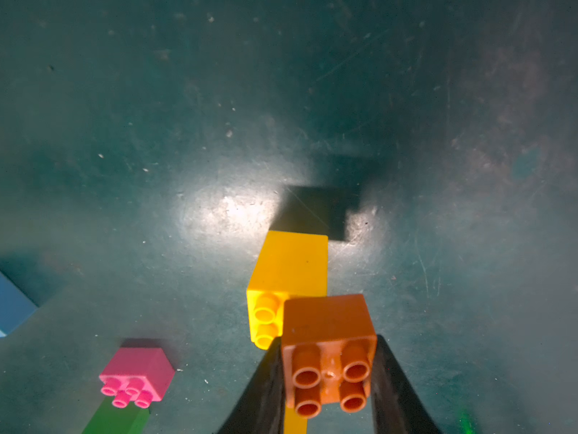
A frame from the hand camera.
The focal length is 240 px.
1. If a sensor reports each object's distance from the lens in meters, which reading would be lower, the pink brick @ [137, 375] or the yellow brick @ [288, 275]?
the yellow brick
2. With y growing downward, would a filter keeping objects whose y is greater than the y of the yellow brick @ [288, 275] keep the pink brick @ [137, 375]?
yes
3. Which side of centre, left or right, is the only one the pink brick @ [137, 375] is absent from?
right
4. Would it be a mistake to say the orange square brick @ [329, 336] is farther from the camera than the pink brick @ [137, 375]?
yes
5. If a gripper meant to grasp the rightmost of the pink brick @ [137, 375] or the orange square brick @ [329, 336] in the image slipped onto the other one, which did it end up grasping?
the pink brick
